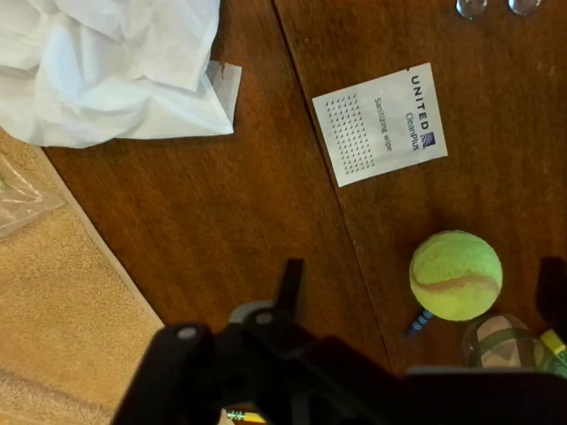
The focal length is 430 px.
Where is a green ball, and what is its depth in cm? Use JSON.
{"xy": [456, 267], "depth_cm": 28.4}
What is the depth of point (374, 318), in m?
0.359
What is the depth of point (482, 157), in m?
0.310
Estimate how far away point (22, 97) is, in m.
0.246
